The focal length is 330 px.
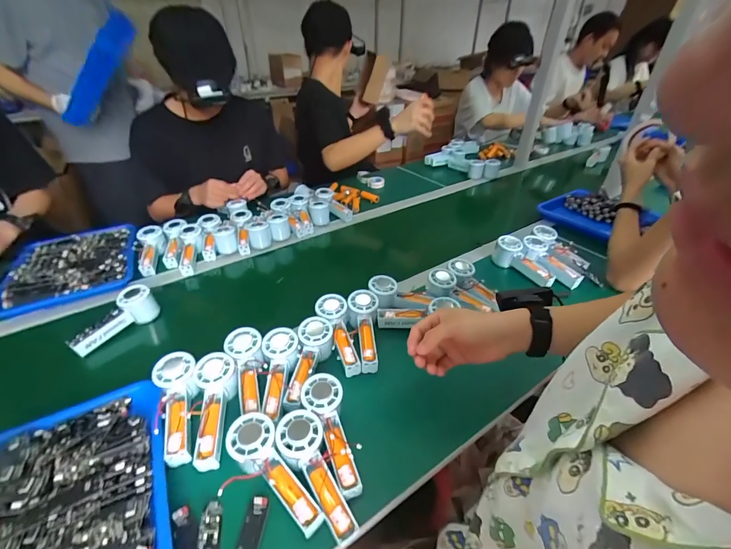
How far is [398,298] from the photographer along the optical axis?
0.652 meters

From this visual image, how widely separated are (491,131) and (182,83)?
1.397 meters

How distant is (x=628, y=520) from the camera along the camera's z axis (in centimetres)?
17.3

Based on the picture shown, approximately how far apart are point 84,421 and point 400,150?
6.873ft

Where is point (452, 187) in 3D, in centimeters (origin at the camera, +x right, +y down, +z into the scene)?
(32.4, -32.2, 122.9)

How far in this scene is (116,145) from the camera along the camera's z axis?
117.3 cm

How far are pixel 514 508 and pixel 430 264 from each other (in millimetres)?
1357

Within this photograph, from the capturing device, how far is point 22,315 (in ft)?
2.151

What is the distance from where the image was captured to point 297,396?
0.488 metres

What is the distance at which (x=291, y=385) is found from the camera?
49.5cm

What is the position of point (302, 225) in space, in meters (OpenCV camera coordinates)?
(-0.175, -0.134, 0.915)

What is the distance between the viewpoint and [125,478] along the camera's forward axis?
39.2 cm

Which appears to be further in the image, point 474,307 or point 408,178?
point 408,178

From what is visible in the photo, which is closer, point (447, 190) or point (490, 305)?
point (490, 305)

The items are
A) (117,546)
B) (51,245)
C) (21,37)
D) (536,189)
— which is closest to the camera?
(117,546)

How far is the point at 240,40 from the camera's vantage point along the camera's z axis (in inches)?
91.66

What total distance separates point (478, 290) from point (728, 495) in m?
0.514

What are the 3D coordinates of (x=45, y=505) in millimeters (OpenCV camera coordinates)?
(-350, 252, 362)

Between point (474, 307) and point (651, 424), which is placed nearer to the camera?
point (651, 424)

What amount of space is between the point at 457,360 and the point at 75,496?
481 mm

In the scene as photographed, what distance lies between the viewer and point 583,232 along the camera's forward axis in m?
0.977

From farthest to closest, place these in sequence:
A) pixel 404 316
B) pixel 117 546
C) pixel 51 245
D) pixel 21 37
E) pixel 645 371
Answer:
pixel 21 37
pixel 51 245
pixel 404 316
pixel 117 546
pixel 645 371

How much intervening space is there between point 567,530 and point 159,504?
416 millimetres
